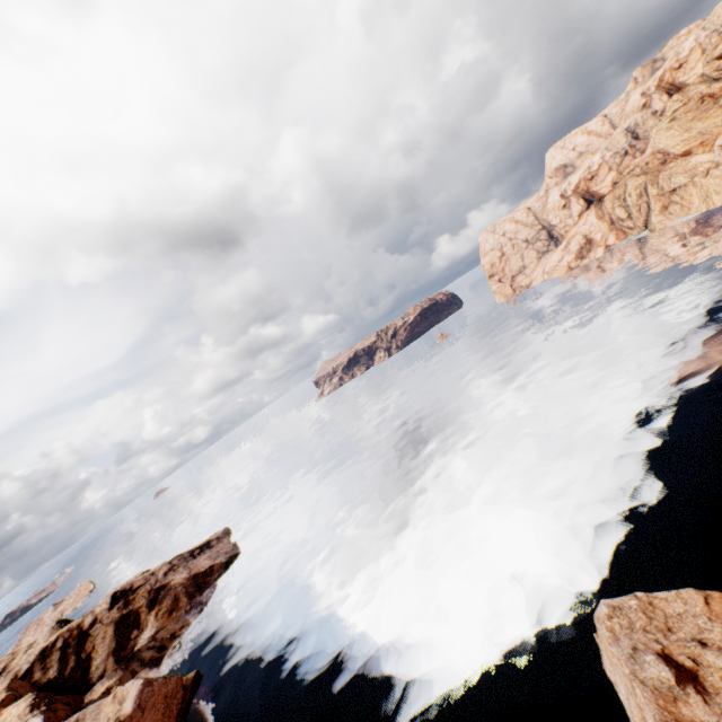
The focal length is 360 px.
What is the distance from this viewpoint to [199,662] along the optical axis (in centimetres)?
4812

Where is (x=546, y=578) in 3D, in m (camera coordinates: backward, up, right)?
(-29.38, -17.67, 15.10)

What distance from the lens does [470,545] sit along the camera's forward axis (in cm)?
3750

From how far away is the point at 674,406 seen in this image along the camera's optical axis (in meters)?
37.7

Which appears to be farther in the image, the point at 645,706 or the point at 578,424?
the point at 578,424

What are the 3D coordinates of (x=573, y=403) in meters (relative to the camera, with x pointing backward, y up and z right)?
(-49.47, -5.80, 29.14)

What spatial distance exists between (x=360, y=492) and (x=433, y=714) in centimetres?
4009

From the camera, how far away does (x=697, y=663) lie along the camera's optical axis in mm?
19000

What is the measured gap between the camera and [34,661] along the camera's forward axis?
60812 mm

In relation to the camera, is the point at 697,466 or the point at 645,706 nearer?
the point at 645,706

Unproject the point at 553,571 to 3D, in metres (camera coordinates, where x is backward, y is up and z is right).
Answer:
(-29.53, -17.21, 15.73)

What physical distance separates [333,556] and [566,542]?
106 ft

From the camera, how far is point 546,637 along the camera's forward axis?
83.4ft

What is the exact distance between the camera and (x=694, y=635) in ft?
65.6

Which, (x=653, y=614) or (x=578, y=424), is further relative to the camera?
(x=578, y=424)

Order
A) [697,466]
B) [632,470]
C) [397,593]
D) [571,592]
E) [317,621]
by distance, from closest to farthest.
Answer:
[571,592] → [697,466] → [632,470] → [397,593] → [317,621]

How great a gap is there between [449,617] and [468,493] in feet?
53.2

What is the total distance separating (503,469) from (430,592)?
17.7m

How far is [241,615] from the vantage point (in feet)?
171

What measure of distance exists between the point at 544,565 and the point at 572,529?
14.0 feet

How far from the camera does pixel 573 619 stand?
25.4m

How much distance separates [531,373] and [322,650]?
53278 mm

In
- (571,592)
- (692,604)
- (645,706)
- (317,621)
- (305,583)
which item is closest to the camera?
(645,706)
